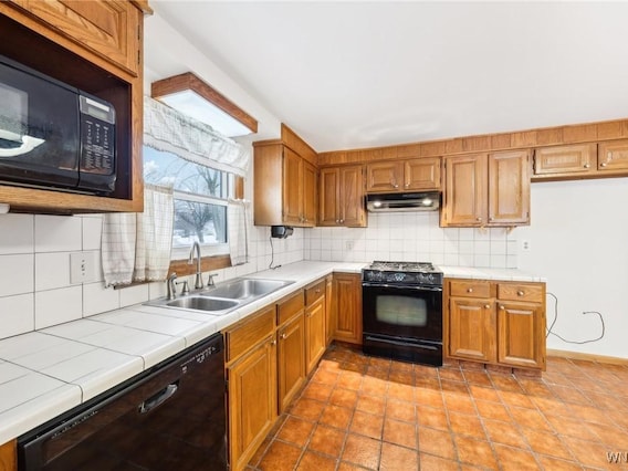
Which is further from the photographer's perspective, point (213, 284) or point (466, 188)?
point (466, 188)

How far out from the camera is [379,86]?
6.01 feet

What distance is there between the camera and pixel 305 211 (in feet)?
9.84

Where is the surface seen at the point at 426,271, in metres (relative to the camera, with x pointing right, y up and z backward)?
(1.07, -0.34, -2.64)

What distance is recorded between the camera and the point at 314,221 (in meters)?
3.28

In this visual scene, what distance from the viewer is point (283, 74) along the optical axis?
1701 millimetres

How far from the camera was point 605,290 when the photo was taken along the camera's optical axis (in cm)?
266

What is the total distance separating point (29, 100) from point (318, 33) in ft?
3.81

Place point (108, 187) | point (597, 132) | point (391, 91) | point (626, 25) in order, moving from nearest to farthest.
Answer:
point (108, 187) < point (626, 25) < point (391, 91) < point (597, 132)

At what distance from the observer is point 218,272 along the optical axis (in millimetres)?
2104

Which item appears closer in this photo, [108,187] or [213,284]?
[108,187]

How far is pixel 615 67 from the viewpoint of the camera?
1593 mm

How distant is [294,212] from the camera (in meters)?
2.75

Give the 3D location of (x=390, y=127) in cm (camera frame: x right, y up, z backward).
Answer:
(70, 98, -253)

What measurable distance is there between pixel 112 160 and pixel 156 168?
2.51 ft

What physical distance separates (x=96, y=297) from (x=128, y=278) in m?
0.15

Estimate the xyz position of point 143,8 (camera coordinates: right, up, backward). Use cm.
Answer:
(-67, 90, -111)

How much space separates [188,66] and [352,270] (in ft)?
7.17

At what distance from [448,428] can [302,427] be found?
3.12 ft

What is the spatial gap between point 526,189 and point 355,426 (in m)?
2.54

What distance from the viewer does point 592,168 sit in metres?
2.41

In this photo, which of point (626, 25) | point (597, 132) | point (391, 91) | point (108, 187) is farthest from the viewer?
point (597, 132)

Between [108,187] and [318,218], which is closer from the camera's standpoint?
[108,187]
